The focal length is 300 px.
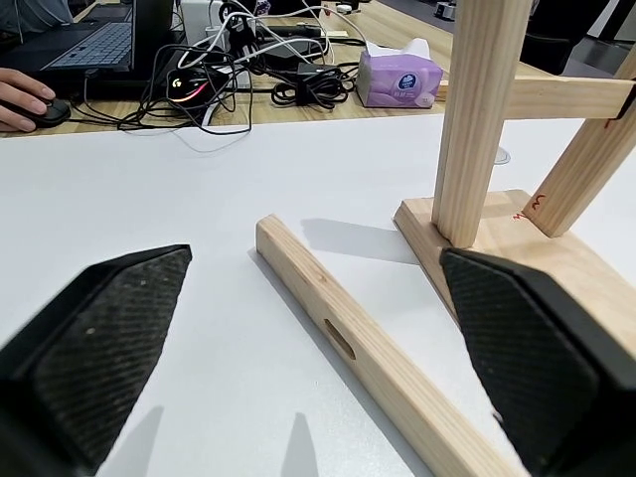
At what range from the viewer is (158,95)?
1.464ft

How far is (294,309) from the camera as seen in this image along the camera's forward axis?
0.759ft

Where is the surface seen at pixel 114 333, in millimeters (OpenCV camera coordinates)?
(-42, 18, 62)

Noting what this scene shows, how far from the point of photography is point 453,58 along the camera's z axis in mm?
181

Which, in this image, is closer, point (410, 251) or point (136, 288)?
point (136, 288)

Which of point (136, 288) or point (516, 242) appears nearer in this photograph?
point (136, 288)

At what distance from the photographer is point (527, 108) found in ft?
0.63

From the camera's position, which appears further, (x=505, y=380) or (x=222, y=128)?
(x=222, y=128)

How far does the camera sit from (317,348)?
21.1cm

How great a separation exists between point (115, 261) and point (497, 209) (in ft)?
1.06

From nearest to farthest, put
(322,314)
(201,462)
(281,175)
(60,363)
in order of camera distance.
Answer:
(60,363) < (201,462) < (322,314) < (281,175)

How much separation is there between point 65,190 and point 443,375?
390 millimetres

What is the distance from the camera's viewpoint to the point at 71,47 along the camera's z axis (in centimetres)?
52.2

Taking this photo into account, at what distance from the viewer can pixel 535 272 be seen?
0.213 feet

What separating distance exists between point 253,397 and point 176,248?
5.30 inches

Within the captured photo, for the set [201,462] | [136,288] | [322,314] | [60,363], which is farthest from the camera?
[322,314]

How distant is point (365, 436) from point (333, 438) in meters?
0.02

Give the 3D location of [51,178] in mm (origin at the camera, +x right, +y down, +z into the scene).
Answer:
(-287, -74, 324)

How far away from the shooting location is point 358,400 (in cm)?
18.8

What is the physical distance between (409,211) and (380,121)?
9.68 inches

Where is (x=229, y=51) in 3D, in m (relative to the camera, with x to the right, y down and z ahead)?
(-0.155, -0.346, 0.533)

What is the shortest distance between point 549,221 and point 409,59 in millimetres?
371

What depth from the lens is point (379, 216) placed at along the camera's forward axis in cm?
31.8
